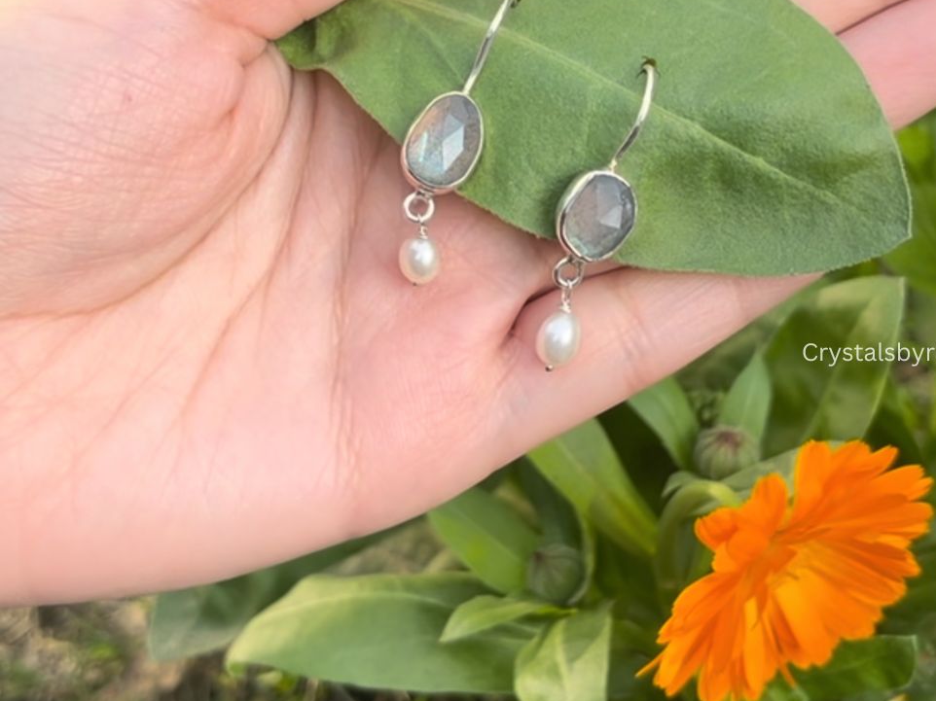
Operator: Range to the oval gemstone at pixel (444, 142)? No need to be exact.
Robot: Roughly 11 inches
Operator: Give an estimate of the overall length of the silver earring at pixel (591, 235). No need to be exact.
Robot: Roughly 2 inches
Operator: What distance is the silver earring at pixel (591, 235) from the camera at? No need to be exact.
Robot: Roughly 10 inches
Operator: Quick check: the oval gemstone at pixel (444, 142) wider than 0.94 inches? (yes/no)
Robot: No
